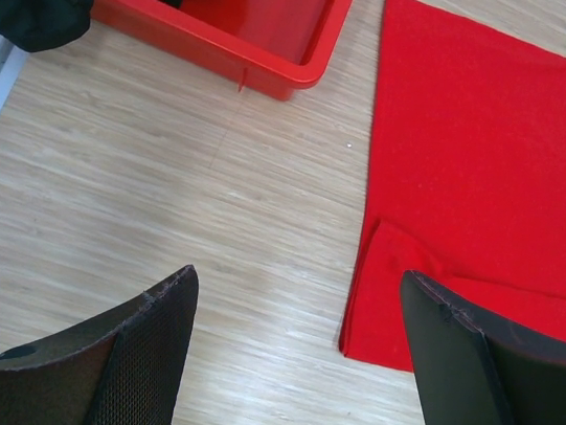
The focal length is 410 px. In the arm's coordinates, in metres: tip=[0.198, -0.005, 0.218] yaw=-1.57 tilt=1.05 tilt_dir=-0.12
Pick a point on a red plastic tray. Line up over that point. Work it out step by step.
Red plastic tray: at (265, 31)
Going straight down, the gripper lands at: (253, 288)
Gap right in the picture ≈ 0.005 m
Gap up in the picture ≈ 0.234 m
Picture right, in the arm's axes = (cos(yaw), sin(yaw)) = (cos(-1.57), sin(-1.57)) = (0.001, -1.000)
Picture up, in the arm's axes = (-sin(yaw), cos(yaw)) = (1.000, 0.001)
Move = gap right · picture right + gap up · picture up = 0.005 · (0.001, -1.000) + 0.234 · (1.000, 0.001) = (0.234, -0.005) m
New position = tip + move = (0.198, -0.005) + (0.234, -0.005) = (0.432, -0.010) m
Length of the move = √(0.234² + (-0.005)²) = 0.234 m
Lined up before the move (within 0.02 m)? 0.234 ≥ 0.02, so no
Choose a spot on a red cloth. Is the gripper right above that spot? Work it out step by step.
Red cloth: at (506, 194)
Going straight down, the gripper lands at: (253, 288)
Gap right in the picture ≈ 0.254 m
Gap up in the picture ≈ 0.095 m
Picture right, in the arm's axes = (cos(yaw), sin(yaw)) = (cos(-1.57), sin(-1.57)) = (0.001, -1.000)
Picture up, in the arm's axes = (-sin(yaw), cos(yaw)) = (1.000, 0.001)
Move = gap right · picture right + gap up · picture up = 0.254 · (0.001, -1.000) + 0.095 · (1.000, 0.001) = (0.095, -0.254) m
New position = tip + move = (0.198, -0.005) + (0.095, -0.254) = (0.293, -0.259) m
Length of the move = √(0.095² + (-0.254)²) = 0.271 m
Lined up (within 0.02 m)? 0.271 ≥ 0.02, so no
